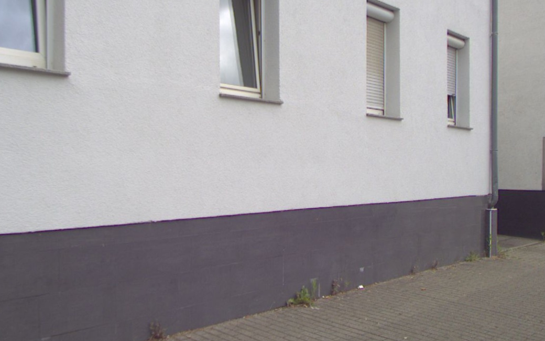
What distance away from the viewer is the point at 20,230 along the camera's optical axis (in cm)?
347

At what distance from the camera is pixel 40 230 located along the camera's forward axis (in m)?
3.60

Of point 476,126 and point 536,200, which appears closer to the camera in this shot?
point 476,126

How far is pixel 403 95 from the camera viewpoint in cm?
716

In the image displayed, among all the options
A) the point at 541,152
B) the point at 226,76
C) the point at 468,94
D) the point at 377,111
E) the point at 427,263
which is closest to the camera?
the point at 226,76

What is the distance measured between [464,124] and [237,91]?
460 cm

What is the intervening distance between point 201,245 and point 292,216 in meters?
1.23

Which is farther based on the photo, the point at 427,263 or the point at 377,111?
the point at 427,263

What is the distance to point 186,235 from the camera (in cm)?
451

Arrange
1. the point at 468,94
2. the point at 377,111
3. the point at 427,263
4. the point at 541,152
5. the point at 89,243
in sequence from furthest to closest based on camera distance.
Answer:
the point at 541,152
the point at 468,94
the point at 427,263
the point at 377,111
the point at 89,243

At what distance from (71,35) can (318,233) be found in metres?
3.30

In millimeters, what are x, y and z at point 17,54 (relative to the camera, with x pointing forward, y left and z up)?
(3761, 1886, 826)

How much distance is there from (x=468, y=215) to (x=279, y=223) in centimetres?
452

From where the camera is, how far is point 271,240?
527cm

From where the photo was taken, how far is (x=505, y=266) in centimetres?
801

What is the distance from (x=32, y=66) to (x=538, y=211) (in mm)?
11056

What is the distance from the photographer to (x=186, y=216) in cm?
452

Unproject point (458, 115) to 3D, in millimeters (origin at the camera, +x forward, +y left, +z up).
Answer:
(8818, -3067, 881)

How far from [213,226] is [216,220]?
2.4 inches

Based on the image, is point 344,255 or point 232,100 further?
point 344,255

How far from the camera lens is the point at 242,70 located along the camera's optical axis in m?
5.94

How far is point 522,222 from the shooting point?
11.9 metres

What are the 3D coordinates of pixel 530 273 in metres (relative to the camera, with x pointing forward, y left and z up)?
(7.51, -3.62, -1.40)
